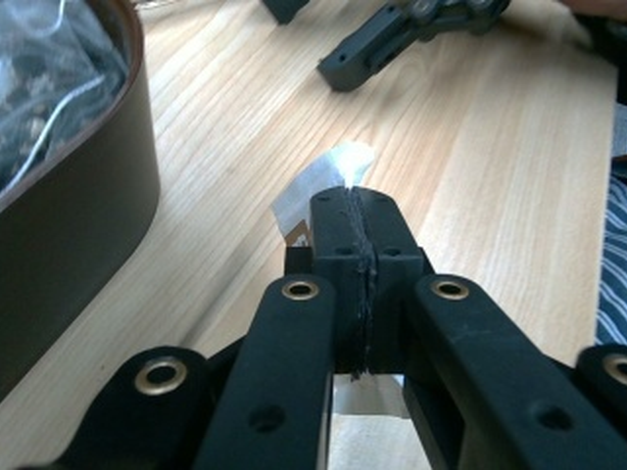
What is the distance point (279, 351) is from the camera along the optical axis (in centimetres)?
6.3

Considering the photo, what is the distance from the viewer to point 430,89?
0.216 m

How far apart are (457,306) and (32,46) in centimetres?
11.3

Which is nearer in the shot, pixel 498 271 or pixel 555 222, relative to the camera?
pixel 498 271

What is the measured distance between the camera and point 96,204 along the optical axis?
105 mm

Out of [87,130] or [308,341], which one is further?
[87,130]

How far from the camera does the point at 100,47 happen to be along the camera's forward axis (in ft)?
0.361

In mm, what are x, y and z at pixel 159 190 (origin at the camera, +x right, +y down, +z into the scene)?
(-54, -16, 150)

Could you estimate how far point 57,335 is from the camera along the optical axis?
4.85 inches

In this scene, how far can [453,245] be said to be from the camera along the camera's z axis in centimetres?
17.4

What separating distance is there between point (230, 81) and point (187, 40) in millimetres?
30

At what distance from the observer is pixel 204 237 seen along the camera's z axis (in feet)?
0.491

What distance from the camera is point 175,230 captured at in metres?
0.149

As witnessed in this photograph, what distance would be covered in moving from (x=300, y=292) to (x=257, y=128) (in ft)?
0.374

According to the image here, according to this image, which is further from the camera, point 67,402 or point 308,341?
point 67,402

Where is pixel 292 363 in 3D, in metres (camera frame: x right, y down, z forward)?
(-0.003, 0.018, 0.061)

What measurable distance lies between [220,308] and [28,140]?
0.072 m

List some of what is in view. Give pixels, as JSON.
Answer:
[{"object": "small white packet", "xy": [330, 181]}]
